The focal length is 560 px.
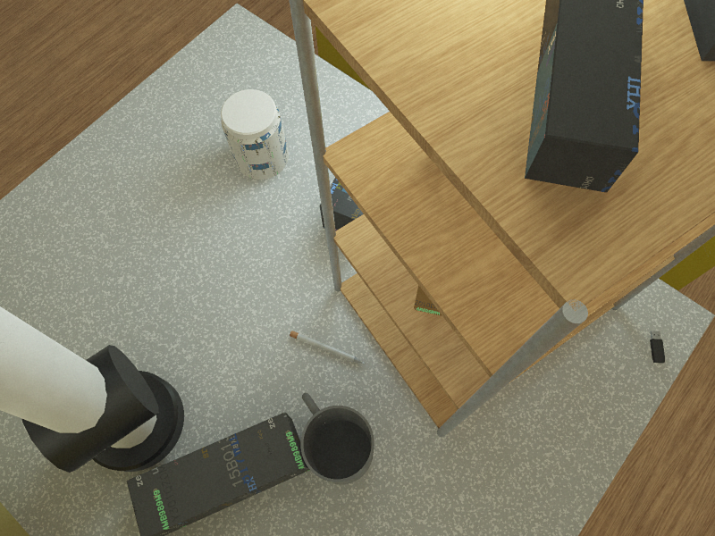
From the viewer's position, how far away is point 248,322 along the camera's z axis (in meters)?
0.818

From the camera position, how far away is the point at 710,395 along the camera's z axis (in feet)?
5.197

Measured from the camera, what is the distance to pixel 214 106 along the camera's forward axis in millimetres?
966

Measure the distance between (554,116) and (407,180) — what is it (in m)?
0.236

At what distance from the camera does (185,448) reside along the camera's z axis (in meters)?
0.753

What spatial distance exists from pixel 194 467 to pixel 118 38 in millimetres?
1947

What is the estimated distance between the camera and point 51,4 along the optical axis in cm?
219.3

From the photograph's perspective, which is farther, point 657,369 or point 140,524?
point 657,369

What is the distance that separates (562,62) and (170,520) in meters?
0.633

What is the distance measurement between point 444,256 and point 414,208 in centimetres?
5.1

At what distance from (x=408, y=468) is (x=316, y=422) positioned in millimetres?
147

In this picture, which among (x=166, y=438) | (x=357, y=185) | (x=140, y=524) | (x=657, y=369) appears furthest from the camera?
(x=657, y=369)

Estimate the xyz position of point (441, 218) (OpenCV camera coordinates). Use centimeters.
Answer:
(7.1, -4.2, 48.1)

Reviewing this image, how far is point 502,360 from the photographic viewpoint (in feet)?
1.421

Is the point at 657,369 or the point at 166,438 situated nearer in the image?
the point at 166,438

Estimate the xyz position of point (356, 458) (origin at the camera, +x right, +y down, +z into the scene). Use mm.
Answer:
(-2, 251, 740)

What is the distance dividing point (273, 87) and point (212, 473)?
638 millimetres

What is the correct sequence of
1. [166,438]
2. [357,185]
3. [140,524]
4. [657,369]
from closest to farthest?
1. [357,185]
2. [140,524]
3. [166,438]
4. [657,369]

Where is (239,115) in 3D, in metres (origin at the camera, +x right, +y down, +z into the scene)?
(-0.168, -0.218, 0.808)

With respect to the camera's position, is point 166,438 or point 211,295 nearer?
point 166,438

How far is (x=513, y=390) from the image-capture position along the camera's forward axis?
77.4 cm

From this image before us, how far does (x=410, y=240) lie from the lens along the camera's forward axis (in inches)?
18.62

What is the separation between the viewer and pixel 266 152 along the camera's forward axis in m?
0.841
